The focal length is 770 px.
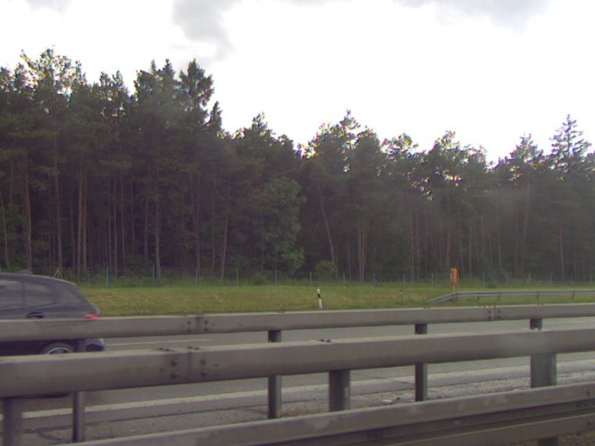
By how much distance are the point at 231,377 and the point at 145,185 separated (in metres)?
49.0

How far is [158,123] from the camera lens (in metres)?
53.0

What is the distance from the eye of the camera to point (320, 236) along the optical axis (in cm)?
7423

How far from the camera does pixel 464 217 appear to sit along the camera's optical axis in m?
73.6

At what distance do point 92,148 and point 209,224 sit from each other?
1357 centimetres

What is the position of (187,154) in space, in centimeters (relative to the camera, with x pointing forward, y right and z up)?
(5859, -842, 507)

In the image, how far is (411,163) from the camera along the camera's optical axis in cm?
7044

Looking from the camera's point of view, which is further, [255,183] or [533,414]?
[255,183]

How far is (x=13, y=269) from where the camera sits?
4508 centimetres

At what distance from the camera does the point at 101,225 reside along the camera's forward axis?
53206mm

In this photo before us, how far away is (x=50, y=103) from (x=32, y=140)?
16.3 feet

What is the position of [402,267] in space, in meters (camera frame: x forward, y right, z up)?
(72.67, 9.18, -3.94)

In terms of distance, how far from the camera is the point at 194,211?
191ft

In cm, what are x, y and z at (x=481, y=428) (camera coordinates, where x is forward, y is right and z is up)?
(481, 106, -117)

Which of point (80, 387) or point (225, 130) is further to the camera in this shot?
point (225, 130)

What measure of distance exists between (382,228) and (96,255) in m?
25.9

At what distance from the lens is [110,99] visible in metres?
52.4

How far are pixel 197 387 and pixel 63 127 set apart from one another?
4519 centimetres

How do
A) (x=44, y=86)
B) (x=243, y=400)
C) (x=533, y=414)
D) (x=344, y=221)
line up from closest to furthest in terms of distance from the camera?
(x=533, y=414), (x=243, y=400), (x=44, y=86), (x=344, y=221)

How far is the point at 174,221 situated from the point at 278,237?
363 inches

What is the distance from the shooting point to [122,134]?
52081 millimetres

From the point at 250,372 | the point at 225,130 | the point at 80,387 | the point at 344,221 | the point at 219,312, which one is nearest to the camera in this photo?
the point at 80,387

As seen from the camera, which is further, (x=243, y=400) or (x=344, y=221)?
(x=344, y=221)
